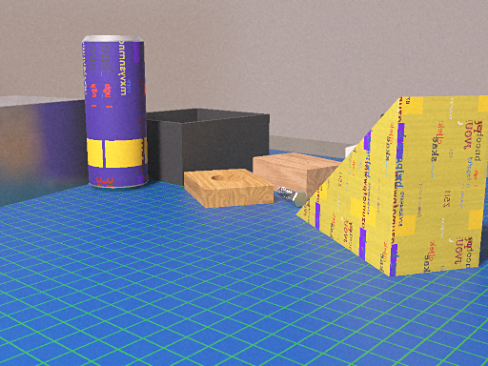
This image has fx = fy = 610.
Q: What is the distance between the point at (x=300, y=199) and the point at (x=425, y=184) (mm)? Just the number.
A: 163
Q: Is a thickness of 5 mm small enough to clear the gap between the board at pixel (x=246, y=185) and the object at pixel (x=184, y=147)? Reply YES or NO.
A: YES.
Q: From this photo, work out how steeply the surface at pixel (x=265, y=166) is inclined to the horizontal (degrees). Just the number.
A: 89
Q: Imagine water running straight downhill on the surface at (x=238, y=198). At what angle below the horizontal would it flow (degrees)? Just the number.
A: 90
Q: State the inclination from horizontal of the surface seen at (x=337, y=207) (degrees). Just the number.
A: 90
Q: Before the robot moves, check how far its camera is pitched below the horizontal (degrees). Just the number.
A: 12
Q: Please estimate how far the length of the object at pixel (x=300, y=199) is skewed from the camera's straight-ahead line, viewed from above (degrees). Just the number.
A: 23
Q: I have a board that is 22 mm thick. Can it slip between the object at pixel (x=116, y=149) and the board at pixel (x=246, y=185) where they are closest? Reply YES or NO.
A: YES.
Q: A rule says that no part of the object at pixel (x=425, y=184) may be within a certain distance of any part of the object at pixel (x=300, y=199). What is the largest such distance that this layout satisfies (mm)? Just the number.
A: 19
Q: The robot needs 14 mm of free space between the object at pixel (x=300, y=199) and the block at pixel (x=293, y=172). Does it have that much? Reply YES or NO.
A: NO.
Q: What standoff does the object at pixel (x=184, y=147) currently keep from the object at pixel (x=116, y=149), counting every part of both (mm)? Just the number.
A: 13
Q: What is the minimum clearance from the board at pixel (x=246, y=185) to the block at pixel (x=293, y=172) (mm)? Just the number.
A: 7
